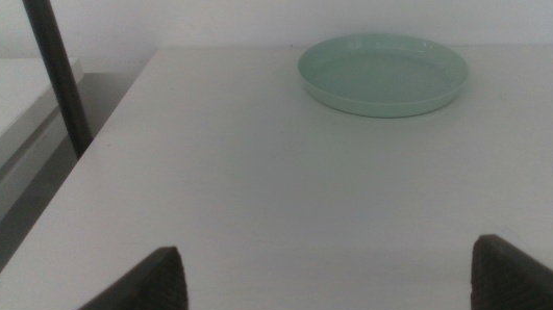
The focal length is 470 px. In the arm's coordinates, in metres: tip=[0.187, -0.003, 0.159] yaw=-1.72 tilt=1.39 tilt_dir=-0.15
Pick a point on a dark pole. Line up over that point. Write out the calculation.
Dark pole: at (75, 131)
Spot straight below the gripper: below the picture
Offset right in the picture: about -0.224 m
Offset up in the picture: about 0.298 m
Picture right, in the arm's axes = (cos(yaw), sin(yaw)) = (cos(-1.72), sin(-1.72)) = (-0.149, -0.989)
Picture up, in the arm's axes = (-sin(yaw), cos(yaw)) = (0.989, -0.149)
Move = offset right * picture right + offset up * picture up = -0.224 * (-0.149, -0.989) + 0.298 * (0.989, -0.149) = (0.328, 0.177) m
New position = tip + move = (0.187, -0.003) + (0.328, 0.177) = (0.515, 0.174) m
Length of the move = sqrt(0.328^2 + 0.177^2) = 0.373 m
Lined up before the move (within 0.02 m)? 0.373 >= 0.02, so no
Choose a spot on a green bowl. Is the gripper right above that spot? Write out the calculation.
Green bowl: at (376, 75)
Spot straight below the gripper: below the picture
Offset right in the picture: about 0.068 m
Offset up in the picture: about 0.425 m
Picture right, in the arm's axes = (cos(yaw), sin(yaw)) = (cos(-1.72), sin(-1.72)) = (-0.149, -0.989)
Picture up, in the arm's axes = (-sin(yaw), cos(yaw)) = (0.989, -0.149)
Move = offset right * picture right + offset up * picture up = 0.068 * (-0.149, -0.989) + 0.425 * (0.989, -0.149) = (0.410, -0.131) m
New position = tip + move = (0.187, -0.003) + (0.410, -0.131) = (0.597, -0.134) m
Length of the move = sqrt(0.410^2 + (-0.131)^2) = 0.430 m
Lined up (within 0.02 m)? 0.430 >= 0.02, so no
